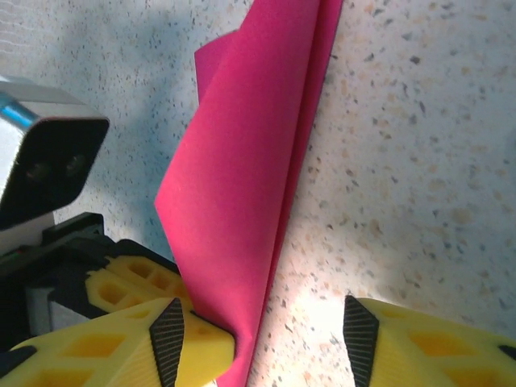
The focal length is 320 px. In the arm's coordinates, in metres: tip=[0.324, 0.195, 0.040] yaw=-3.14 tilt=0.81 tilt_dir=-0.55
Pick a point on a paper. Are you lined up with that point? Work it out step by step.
Paper: pixel (224, 199)
Going straight down, the gripper lands at: (321, 284)
Error right in the picture ~ -0.022 m
Error up in the picture ~ 0.032 m
Picture right, in the arm's axes = (cos(yaw), sin(yaw)) = (cos(-3.14), sin(-3.14)) = (-1.000, -0.002)
Picture up, in the arm's axes = (-sin(yaw), cos(yaw)) = (0.002, -1.000)
Move = error right * picture right + error up * picture up = -0.022 * (-1.000, -0.002) + 0.032 * (0.002, -1.000) = (0.022, -0.032) m
Goal = tip + move = (0.324, 0.195) + (0.022, -0.032) = (0.346, 0.163) m
Distance to move = sqrt(0.022**2 + (-0.032)**2) = 0.039 m
Lined up (within 0.02 m)? 0.039 >= 0.02, so no
